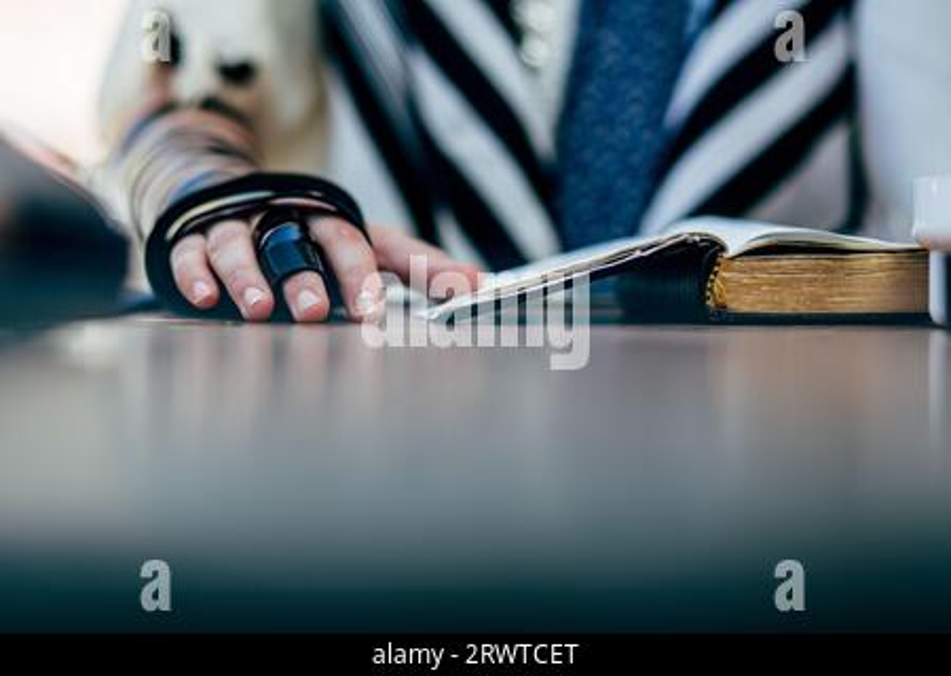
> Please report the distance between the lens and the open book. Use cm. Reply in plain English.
65.5 centimeters.
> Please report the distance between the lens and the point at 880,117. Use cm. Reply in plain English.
94.8 centimeters.
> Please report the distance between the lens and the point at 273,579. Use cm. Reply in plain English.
39.1 centimeters.
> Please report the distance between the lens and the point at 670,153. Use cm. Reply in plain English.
93.8 centimeters.
